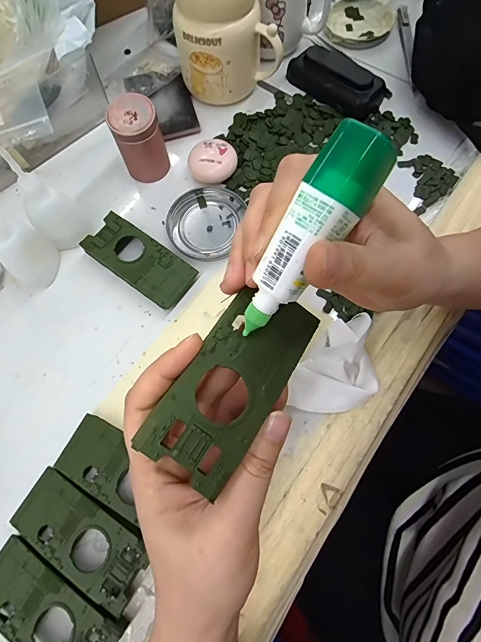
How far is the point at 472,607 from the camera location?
0.789 feet

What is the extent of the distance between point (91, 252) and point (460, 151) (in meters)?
0.385

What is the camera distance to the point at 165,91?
408 mm

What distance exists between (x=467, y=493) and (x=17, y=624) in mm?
405

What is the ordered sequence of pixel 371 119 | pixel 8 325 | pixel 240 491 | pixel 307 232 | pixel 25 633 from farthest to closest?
pixel 371 119 > pixel 8 325 > pixel 25 633 > pixel 240 491 > pixel 307 232

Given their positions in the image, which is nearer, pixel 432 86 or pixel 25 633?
pixel 25 633

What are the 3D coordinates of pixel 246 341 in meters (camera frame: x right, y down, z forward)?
(0.003, 0.010, 0.182)

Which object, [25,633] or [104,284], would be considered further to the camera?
[104,284]

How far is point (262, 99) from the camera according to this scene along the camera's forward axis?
1.341 ft

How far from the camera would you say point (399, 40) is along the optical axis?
0.428 metres

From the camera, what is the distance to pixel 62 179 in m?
0.382

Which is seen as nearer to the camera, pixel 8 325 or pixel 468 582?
pixel 468 582

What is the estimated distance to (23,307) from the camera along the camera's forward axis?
338mm

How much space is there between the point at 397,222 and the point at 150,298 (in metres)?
0.219

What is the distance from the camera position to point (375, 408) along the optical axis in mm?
298

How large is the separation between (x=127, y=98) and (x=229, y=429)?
308 millimetres

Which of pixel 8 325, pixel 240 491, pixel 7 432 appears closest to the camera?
pixel 240 491

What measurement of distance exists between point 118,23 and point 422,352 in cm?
53.1

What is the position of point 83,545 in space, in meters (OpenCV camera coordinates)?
(-0.117, 0.167, 0.275)

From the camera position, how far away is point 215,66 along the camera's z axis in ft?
1.169

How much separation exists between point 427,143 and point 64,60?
37.2 cm

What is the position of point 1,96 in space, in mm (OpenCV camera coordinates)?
(-205, -193, 306)

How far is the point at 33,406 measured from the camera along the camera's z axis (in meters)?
0.305
